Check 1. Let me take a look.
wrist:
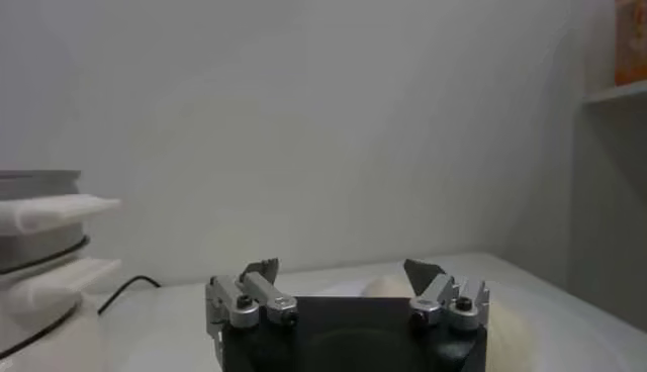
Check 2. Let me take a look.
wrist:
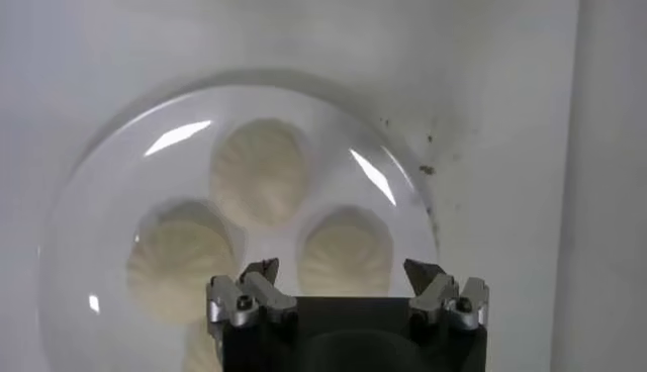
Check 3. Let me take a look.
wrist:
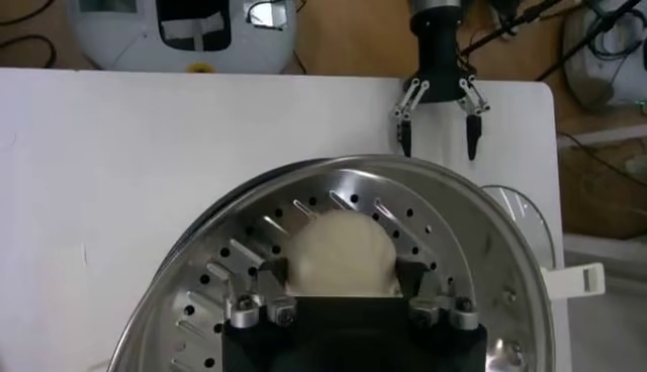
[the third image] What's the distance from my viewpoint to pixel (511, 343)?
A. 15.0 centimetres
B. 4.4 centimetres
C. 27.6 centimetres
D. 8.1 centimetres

C

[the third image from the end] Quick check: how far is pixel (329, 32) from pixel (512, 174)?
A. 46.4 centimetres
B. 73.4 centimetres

A

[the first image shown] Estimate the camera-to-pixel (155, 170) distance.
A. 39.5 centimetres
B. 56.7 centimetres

B

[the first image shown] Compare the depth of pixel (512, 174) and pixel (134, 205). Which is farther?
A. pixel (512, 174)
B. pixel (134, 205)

A

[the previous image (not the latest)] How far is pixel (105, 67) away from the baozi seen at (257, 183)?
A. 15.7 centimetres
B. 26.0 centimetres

A

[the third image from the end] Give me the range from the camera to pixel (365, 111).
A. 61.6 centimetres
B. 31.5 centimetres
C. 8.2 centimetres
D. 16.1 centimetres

A

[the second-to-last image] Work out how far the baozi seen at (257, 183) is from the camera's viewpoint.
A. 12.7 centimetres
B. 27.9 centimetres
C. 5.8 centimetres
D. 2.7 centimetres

B

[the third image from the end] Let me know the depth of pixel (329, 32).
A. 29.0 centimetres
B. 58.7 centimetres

B

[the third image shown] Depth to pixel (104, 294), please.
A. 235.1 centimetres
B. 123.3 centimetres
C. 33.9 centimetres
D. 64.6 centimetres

C

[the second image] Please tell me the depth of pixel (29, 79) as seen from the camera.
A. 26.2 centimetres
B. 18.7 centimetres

A

